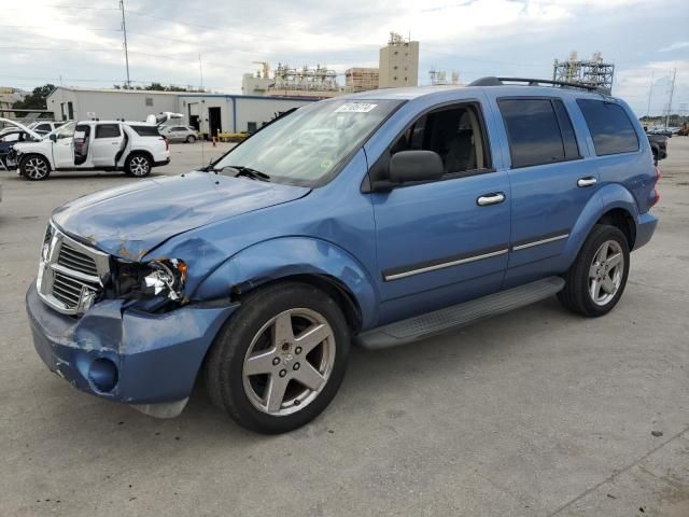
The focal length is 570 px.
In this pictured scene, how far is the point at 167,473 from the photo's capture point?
270cm

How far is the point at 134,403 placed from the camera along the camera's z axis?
2619 mm

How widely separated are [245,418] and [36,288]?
146 cm

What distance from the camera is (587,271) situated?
4.60 metres

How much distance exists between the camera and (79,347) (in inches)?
103

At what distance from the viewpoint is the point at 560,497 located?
254cm

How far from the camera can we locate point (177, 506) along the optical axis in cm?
247

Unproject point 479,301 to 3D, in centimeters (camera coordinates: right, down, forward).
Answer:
(94, 29, 398)

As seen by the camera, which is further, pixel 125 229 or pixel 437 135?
pixel 437 135

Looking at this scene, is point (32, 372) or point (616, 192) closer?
point (32, 372)

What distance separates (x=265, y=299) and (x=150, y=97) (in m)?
54.3

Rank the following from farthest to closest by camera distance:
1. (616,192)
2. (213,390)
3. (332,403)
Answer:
(616,192), (332,403), (213,390)

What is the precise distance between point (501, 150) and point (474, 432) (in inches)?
73.8

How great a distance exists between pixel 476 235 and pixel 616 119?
7.15ft

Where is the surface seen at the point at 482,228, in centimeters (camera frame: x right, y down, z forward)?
(88, -19, 367)

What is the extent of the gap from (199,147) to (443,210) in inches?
1466

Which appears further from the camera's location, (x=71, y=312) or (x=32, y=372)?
(x=32, y=372)

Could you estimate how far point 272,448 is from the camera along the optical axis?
114 inches

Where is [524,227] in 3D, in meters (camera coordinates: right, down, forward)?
(1.24, -0.21, 3.94)

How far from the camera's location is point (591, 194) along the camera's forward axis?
4.43m

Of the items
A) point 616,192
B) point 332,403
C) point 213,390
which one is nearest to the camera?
point 213,390

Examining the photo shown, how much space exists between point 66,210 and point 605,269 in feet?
13.4

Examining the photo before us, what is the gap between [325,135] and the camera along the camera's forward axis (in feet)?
11.9
